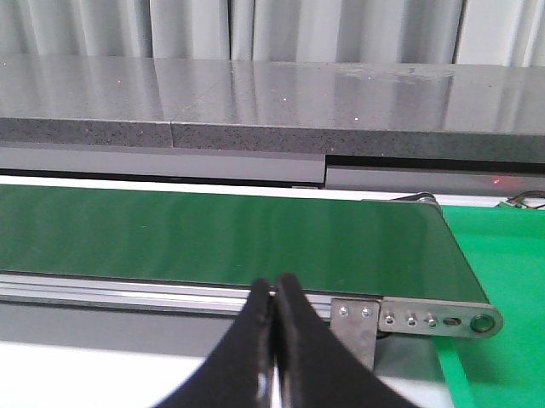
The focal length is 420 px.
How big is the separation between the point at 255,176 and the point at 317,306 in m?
0.355

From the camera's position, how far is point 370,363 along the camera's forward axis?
1.049 ft

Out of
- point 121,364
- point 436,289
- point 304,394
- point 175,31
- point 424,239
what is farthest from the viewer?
point 175,31

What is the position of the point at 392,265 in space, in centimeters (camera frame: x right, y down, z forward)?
(9.7, 5.6, 33.2)

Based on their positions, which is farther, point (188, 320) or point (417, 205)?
point (417, 205)

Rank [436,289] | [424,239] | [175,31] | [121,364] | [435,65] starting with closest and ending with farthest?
[436,289]
[121,364]
[424,239]
[435,65]
[175,31]

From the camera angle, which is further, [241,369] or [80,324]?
[80,324]

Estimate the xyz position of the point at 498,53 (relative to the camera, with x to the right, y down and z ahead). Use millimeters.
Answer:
(608, -376, 1126)

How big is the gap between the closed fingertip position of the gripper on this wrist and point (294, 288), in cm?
1.6

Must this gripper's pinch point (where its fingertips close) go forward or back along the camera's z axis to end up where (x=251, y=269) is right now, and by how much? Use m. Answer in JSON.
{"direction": "forward", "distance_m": 0.210}

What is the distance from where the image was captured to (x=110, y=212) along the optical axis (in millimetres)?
409

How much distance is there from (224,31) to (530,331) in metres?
1.079

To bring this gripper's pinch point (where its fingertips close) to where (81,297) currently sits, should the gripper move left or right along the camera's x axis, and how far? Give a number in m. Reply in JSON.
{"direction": "left", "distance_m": 0.147}

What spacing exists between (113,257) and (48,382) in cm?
10.2

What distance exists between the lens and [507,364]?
0.330m

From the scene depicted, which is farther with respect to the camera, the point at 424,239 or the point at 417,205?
the point at 417,205

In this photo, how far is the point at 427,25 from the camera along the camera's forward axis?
1.153 meters

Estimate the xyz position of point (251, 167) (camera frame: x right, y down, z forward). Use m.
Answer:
(-0.028, -0.040, 0.632)

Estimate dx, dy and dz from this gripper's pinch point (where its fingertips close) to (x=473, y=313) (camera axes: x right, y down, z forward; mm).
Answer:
(136, 49, 172)

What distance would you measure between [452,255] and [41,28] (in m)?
1.326

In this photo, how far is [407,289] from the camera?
0.305 meters

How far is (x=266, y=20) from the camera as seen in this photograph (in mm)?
1168

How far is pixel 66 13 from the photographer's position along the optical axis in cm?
125.5

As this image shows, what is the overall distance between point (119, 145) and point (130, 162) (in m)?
0.032

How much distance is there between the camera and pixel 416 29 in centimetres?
116.8

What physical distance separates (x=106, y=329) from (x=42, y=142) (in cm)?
38.6

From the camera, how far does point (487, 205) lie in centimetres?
58.3
